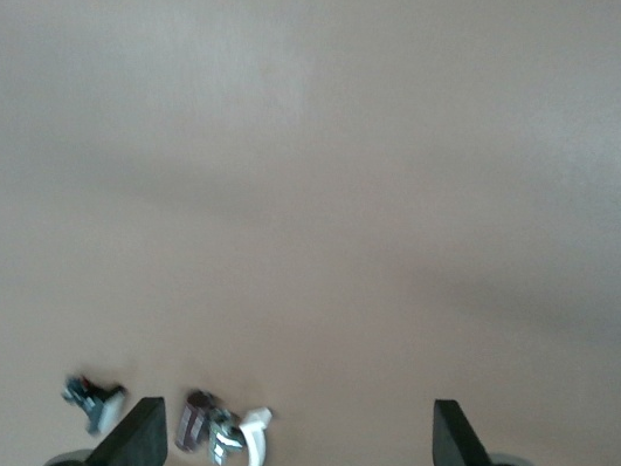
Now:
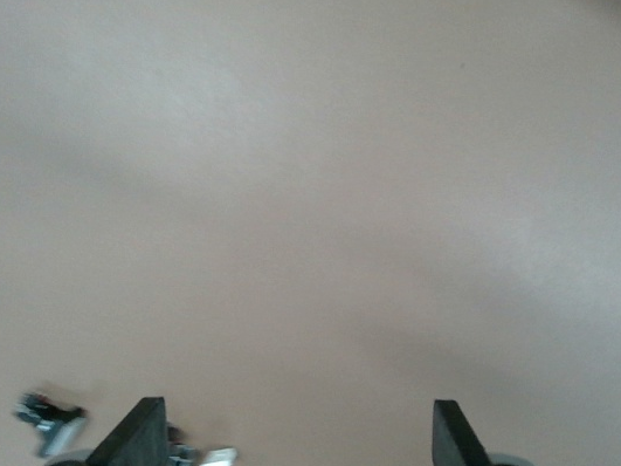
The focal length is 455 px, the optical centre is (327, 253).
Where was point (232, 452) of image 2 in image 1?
[267, 412]
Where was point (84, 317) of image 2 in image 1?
[102, 298]
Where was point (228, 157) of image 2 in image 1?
[202, 109]
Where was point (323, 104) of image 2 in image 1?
[291, 27]
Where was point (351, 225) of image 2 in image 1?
[347, 160]
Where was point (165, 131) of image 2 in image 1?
[133, 94]
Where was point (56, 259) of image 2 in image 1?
[63, 245]
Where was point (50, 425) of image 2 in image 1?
[94, 403]
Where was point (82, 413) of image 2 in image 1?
[122, 390]
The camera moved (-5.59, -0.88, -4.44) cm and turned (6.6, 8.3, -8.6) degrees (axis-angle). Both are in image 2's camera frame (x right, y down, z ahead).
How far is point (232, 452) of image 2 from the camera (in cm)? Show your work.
Match in image 1: (267, 412)
Lens distortion: small
With the camera's turn undone = (267, 412) rotated by (-6.6, -8.3, 8.6) degrees = (164, 463)
Shift in x = 164 - 232 = -68 px
Pixels from centre = 164 - 327 = -163 px
Depth = (focal length · move right - pixels from centre · move ahead) / shift = (455 · (-5.59) - (-163) · (-4.44)) / (-68) = (-2543.45 - 723.72) / (-68) = -3267.17 / (-68) = 48.0 cm
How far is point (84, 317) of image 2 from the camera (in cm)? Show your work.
Match in image 1: (102, 298)
Lens distortion: small
With the camera's turn undone = (102, 298) rotated by (-6.6, -8.3, 8.6) degrees = (0, 315)
Shift in x = 0 - 84 = -84 px
Pixels from centre = 0 - 327 = -327 px
Depth = (focal length · move right - pixels from centre · move ahead) / shift = (455 · (-5.59) - (-327) · (-4.44)) / (-84) = (-2543.45 - 1451.88) / (-84) = -3995.33 / (-84) = 47.6 cm
